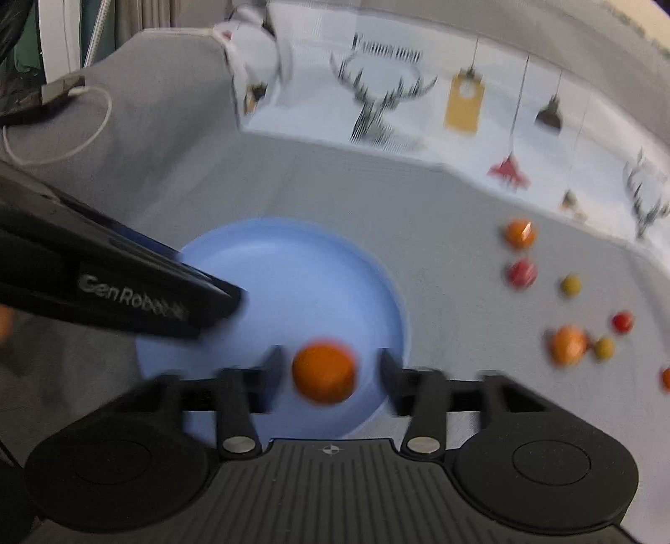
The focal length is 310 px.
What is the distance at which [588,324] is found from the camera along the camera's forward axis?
0.274 metres

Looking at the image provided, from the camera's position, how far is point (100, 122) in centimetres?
20.2

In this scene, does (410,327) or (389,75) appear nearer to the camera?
(410,327)

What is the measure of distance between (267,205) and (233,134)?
190 mm

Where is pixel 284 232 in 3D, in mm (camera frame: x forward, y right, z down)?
(279, -43, -44)

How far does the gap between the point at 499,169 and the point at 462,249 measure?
241 mm

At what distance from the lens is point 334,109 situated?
486 millimetres

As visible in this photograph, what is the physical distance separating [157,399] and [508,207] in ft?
1.538

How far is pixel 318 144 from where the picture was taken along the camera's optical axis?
445 mm

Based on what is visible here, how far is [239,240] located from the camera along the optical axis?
0.269m

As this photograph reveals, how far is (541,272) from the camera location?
0.319m

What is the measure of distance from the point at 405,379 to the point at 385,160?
39.9 centimetres

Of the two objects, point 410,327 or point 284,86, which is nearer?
point 410,327

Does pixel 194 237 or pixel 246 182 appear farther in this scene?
pixel 246 182

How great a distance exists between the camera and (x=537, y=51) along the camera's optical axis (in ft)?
1.160

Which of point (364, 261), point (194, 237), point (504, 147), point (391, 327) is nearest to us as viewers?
point (391, 327)

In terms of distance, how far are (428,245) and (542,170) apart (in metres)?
0.348

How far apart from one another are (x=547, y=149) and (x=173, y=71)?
609mm

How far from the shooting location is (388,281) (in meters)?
0.252

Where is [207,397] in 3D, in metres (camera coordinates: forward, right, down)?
(0.083, -0.037, 0.034)

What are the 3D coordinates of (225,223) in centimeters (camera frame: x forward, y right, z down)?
(31.1, -11.1, -6.0)

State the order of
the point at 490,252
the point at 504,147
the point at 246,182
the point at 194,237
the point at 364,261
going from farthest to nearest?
the point at 504,147, the point at 246,182, the point at 490,252, the point at 194,237, the point at 364,261

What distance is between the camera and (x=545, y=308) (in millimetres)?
283
